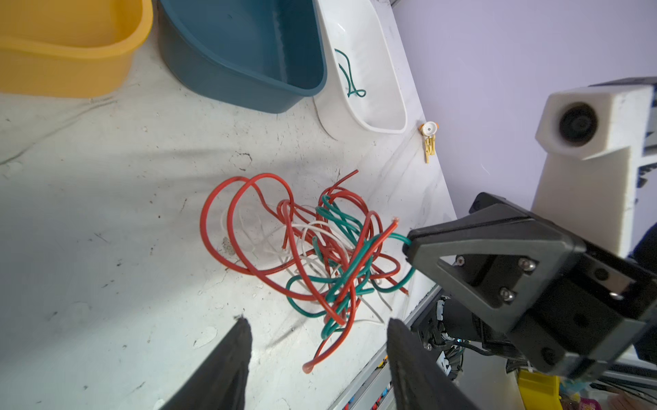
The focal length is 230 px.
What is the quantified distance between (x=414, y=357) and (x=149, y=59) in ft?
0.929

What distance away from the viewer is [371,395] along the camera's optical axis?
29.3cm

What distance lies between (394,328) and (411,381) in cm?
1.8

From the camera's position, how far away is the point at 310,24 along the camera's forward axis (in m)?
0.282

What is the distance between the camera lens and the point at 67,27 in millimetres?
173

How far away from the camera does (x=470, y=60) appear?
0.599 metres

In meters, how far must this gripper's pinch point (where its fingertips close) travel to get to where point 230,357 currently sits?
0.037

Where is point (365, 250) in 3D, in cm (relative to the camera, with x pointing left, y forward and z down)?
(-2.5, 13.7, 2.7)

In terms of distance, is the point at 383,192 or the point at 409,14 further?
the point at 409,14

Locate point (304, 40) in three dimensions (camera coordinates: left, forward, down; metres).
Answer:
(0.023, 0.289, -0.189)

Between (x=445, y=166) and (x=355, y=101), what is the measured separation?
412mm

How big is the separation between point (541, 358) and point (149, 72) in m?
0.342

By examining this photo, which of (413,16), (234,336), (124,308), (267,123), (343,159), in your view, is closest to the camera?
(234,336)

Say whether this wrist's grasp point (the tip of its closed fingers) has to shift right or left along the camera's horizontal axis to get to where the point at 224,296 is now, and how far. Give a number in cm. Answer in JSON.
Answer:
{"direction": "left", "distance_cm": 8.6}

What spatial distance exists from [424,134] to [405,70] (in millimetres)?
179

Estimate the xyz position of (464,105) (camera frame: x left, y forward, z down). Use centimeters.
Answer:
(-38.3, 62.4, -24.2)

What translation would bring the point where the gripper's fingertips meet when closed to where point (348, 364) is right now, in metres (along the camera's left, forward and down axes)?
(-0.032, 0.182, 0.131)

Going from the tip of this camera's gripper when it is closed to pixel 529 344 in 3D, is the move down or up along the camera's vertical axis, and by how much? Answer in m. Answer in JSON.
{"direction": "down", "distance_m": 0.026}

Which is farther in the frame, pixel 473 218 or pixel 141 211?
pixel 141 211

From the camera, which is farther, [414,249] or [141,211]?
[141,211]

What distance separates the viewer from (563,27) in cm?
47.7

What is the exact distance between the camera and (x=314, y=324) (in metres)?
0.258

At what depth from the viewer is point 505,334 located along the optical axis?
145 mm

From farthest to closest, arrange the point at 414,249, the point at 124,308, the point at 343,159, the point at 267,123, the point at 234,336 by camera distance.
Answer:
1. the point at 343,159
2. the point at 267,123
3. the point at 124,308
4. the point at 414,249
5. the point at 234,336

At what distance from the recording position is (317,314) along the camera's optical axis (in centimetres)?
25.1

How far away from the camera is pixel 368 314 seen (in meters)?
0.316

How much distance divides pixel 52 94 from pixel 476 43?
0.778m
